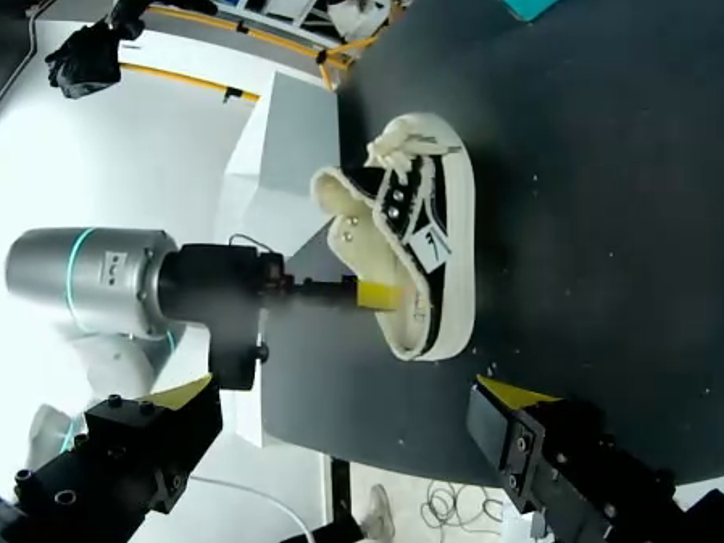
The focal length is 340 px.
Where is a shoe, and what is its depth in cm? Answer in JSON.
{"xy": [400, 208], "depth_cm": 27.2}
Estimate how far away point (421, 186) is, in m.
0.289
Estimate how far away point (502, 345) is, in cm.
25.3
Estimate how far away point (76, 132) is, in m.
1.336
